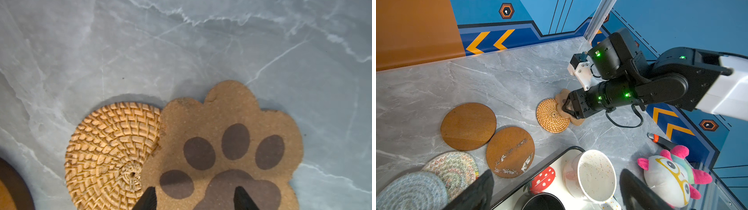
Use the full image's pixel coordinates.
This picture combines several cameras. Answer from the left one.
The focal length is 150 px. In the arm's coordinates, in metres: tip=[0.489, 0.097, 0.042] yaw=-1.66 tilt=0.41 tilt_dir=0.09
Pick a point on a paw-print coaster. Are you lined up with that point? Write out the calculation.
Paw-print coaster: pixel (220, 128)
Where the gripper would land: (197, 179)
Error right in the image: about 0.016 m
Error up in the image: about 0.037 m
Image right, in the arm's axes = (cos(yaw), sin(yaw)) = (cos(-1.66), sin(-1.66)) = (-0.089, -0.996)
Image up, in the arm's axes = (-sin(yaw), cos(yaw)) = (0.996, -0.089)
Move = error right * image right + error up * image up = 0.016 * (-0.089, -0.996) + 0.037 * (0.996, -0.089) = (0.035, -0.019) m
New position = tip + move = (0.489, 0.097) + (0.035, -0.019) = (0.524, 0.078) m
Length of the move = sqrt(0.035^2 + (-0.019)^2) = 0.040 m
Lined up (within 0.02 m)? 0.040 >= 0.02, so no
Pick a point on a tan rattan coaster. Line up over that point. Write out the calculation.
Tan rattan coaster: pixel (109, 155)
Where the gripper would land: (197, 179)
Error right in the image: about -0.070 m
Error up in the image: about 0.015 m
Image right, in the arm's axes = (cos(yaw), sin(yaw)) = (cos(-1.66), sin(-1.66)) = (-0.089, -0.996)
Image up, in the arm's axes = (-sin(yaw), cos(yaw)) = (0.996, -0.089)
Move = error right * image right + error up * image up = -0.070 * (-0.089, -0.996) + 0.015 * (0.996, -0.089) = (0.021, 0.068) m
New position = tip + move = (0.489, 0.097) + (0.021, 0.068) = (0.510, 0.165) m
Length of the move = sqrt(0.021^2 + 0.068^2) = 0.071 m
Lined up before moving (within 0.02 m)? 0.071 >= 0.02, so no
